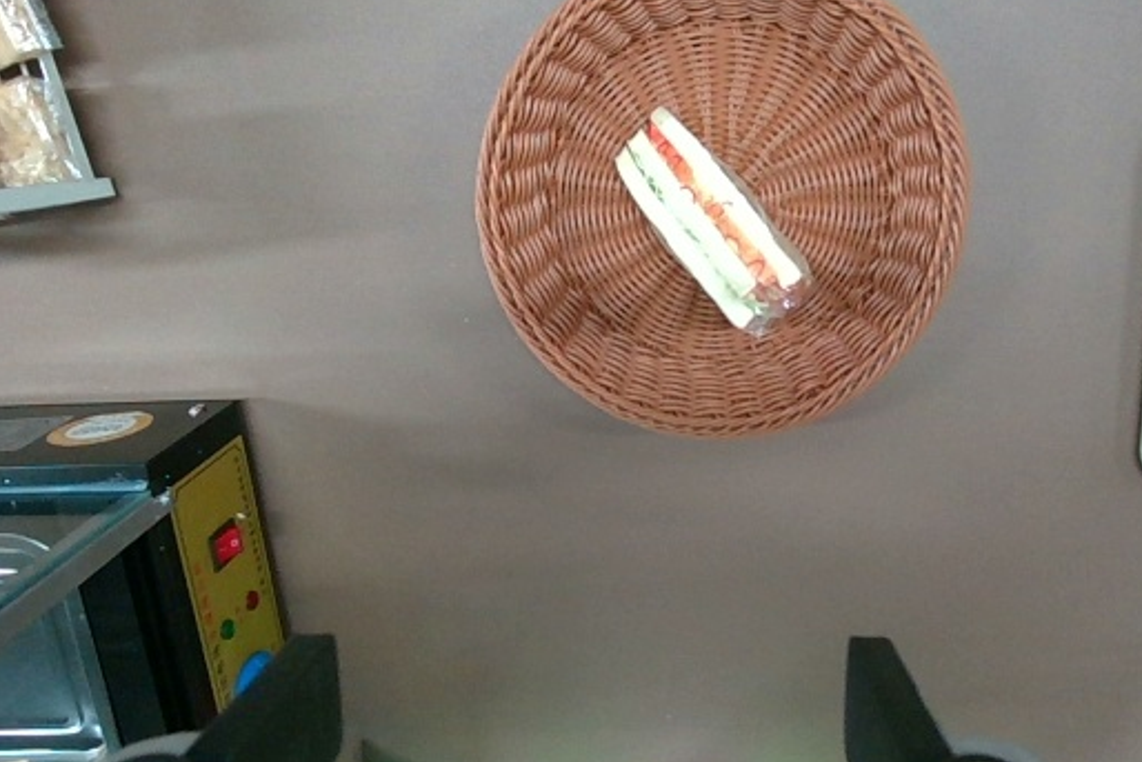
width of the sandwich at (707, 218) in scene (centimetres) = 5
farther object (the sandwich at (707, 218) | the basket at (572, 296)) = basket
